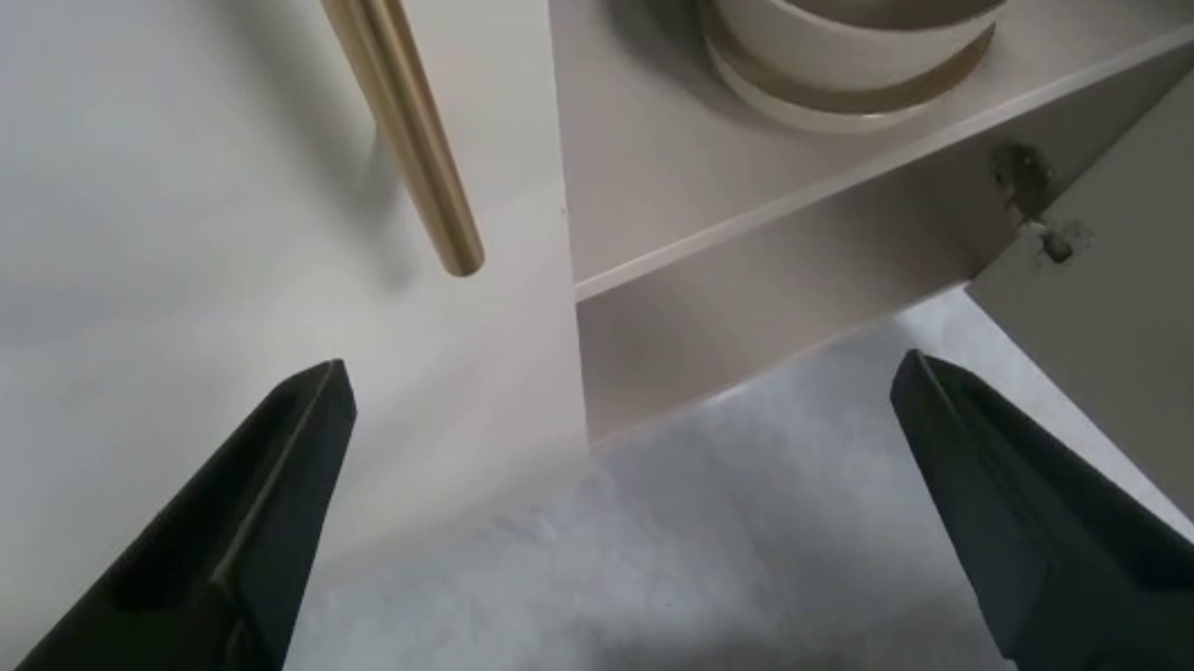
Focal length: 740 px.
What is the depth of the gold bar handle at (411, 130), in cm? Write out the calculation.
Actual span ≈ 1.2 cm
Endpoints: (383, 143), (440, 118)
Apparent span = sqrt((440 - 383)^2 + (143 - 118)^2) = 62 px
Distance from the camera = focal length * actual span / apparent span = 740 * 1.2 / 62 = 14.3 cm
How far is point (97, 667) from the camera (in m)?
0.070
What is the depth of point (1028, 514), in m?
0.089
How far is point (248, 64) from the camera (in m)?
0.133
